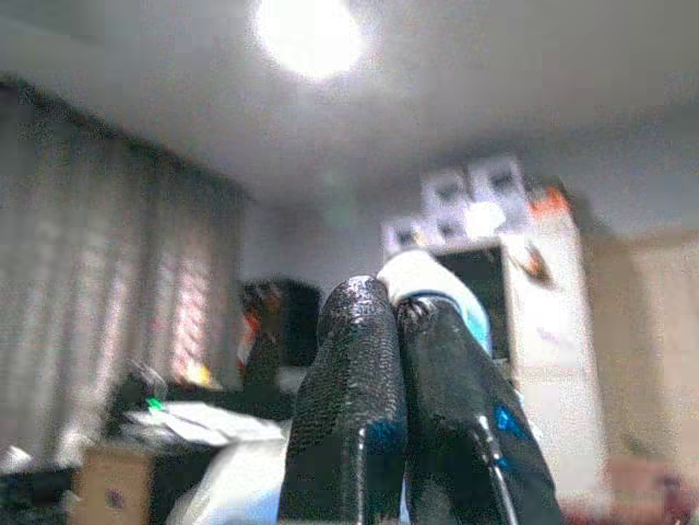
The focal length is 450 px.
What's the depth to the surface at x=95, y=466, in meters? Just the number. 0.893
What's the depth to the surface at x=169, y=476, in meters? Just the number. 0.818
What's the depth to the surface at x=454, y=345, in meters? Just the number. 0.070
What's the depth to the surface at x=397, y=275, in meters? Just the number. 0.102
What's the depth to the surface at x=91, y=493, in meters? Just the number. 0.881
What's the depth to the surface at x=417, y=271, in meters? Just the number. 0.100
